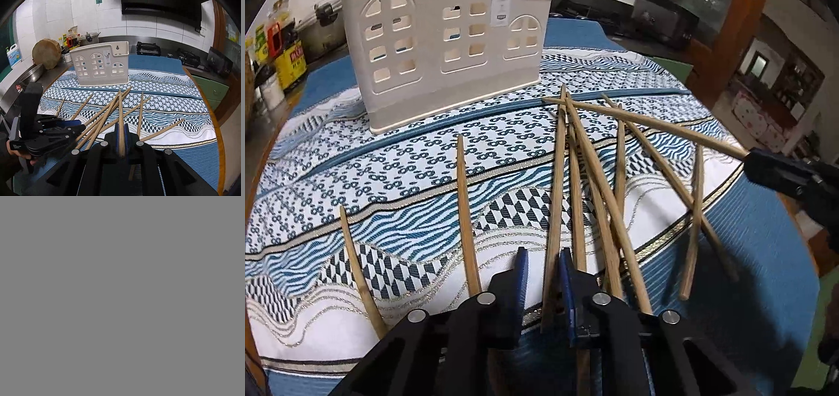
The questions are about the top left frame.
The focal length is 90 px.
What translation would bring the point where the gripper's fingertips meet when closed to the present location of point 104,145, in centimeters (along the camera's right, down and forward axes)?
(-1.5, 0.2, -5.2)

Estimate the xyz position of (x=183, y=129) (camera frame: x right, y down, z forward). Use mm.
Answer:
(160, 69, 190)

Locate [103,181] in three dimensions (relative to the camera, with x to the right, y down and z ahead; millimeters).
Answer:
(-33, 153, 130)

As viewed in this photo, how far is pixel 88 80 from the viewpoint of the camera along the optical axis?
1.029ft

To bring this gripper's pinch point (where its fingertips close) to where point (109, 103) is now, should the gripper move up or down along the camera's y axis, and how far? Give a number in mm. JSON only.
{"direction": "up", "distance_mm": 35}

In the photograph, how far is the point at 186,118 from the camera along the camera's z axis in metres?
0.209

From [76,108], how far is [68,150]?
6.33 inches

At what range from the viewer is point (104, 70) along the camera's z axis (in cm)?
28.6

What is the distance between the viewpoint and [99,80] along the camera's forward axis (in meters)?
0.309

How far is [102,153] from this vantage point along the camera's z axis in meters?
0.070

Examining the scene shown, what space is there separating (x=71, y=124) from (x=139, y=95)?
212mm

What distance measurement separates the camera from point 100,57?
0.825 ft

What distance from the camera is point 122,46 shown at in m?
0.276

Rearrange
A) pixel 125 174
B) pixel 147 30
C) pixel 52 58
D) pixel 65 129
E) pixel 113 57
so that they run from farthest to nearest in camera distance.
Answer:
pixel 147 30 > pixel 52 58 > pixel 113 57 > pixel 65 129 > pixel 125 174

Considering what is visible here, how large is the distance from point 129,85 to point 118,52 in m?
0.125

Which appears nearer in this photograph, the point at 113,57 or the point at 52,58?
the point at 113,57

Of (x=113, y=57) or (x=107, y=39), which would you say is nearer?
(x=113, y=57)

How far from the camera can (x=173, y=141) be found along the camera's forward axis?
0.175 metres

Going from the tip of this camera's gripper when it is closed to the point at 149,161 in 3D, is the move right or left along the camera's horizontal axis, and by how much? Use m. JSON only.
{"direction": "right", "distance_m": 0.022}

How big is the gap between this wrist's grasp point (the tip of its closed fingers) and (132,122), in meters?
0.098

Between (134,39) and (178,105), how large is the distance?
92.0 cm

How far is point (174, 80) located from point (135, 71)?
179 millimetres

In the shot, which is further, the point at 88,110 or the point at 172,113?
the point at 88,110

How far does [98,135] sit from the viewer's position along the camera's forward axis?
202mm

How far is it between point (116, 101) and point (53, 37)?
0.930 meters

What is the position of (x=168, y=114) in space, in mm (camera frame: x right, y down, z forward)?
(131, 34, 227)

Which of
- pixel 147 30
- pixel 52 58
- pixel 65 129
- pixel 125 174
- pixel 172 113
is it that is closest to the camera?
pixel 125 174
